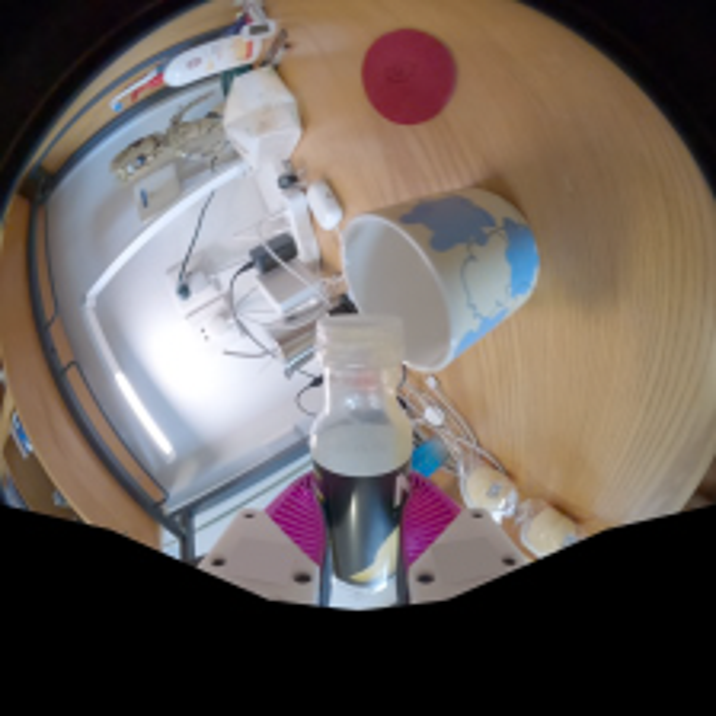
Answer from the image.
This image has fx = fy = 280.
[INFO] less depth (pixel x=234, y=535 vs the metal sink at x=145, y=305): Pixel x=234, y=535.
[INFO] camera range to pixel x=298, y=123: 0.226 metres.
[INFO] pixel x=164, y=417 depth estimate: 0.434 metres.
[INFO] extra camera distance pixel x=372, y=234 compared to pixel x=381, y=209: 0.028 metres.
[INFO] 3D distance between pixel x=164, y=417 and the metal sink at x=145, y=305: 0.216 metres.
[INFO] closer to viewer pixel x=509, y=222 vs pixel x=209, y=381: Pixel x=509, y=222.
